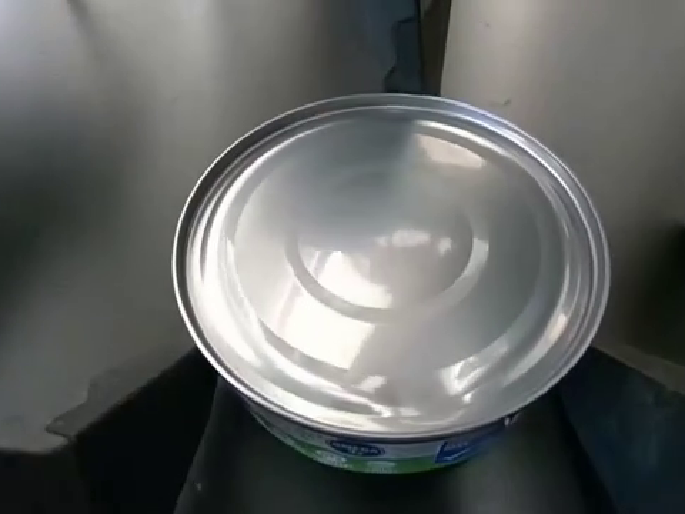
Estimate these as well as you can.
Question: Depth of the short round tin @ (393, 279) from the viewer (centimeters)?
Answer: 10.0cm

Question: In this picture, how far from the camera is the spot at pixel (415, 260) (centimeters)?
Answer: 10.1cm

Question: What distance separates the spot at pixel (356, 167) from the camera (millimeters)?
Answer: 111mm

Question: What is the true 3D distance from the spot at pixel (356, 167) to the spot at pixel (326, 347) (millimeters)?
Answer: 44mm

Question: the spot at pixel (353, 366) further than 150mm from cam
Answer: Nope

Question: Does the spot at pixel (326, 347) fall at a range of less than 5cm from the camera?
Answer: Nope

